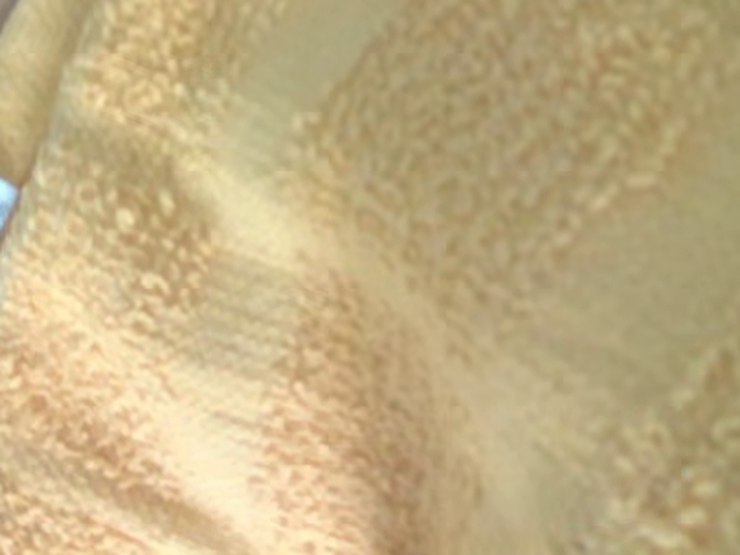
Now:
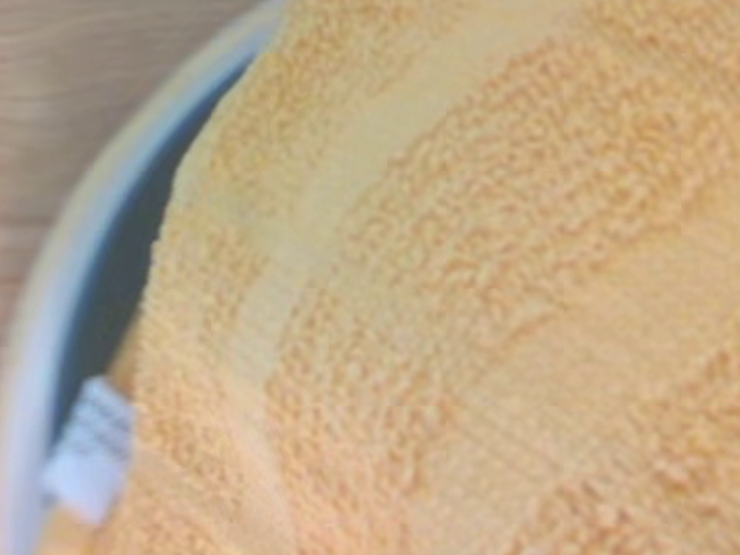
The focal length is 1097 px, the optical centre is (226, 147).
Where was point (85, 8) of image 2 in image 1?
out of view
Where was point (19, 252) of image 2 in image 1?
out of view
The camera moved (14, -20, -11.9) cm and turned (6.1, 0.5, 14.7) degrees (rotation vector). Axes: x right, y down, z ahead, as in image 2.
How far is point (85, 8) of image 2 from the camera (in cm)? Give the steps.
Match in image 1: out of view, so can't triangulate
Estimated depth: about 27.5 cm
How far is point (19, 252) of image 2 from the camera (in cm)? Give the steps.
Match in image 1: out of view, so can't triangulate
Estimated depth: about 27.6 cm
